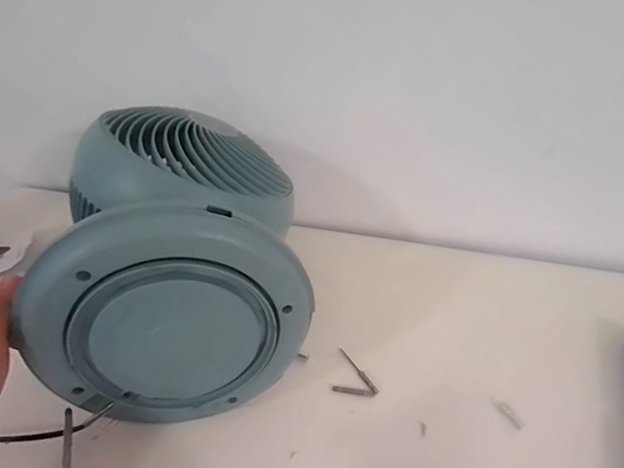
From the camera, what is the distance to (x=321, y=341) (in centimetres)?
54.2

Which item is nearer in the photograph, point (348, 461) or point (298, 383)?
point (348, 461)

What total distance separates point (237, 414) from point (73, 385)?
16.1 centimetres

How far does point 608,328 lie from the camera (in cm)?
59.6

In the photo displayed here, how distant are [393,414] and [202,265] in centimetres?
28.2

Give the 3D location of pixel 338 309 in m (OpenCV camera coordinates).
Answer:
(0.038, 0.105, 0.590)

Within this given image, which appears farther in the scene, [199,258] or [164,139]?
[164,139]

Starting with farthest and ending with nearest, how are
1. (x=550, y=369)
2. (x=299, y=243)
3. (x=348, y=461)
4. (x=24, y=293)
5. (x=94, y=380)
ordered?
(x=299, y=243), (x=550, y=369), (x=348, y=461), (x=94, y=380), (x=24, y=293)

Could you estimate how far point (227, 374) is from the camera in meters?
0.41

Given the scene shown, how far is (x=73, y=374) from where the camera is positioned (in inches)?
14.66

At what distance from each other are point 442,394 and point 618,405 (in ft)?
0.71

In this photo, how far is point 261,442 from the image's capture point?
43.9cm

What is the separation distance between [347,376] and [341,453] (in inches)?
3.60

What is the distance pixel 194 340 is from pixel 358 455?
0.21m

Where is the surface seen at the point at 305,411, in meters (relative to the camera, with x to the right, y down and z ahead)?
(-0.006, 0.196, 0.467)

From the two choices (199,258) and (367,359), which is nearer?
(199,258)

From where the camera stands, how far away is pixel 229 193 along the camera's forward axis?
0.44m

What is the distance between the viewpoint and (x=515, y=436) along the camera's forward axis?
461 millimetres

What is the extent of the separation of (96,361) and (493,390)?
0.43 metres

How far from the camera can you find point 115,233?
12.93 inches

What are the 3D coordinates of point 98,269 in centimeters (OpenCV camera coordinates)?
(-16.0, 2.7, 33.5)

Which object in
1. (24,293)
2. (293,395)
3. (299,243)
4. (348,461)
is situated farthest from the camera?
(299,243)

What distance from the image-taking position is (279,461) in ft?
1.40
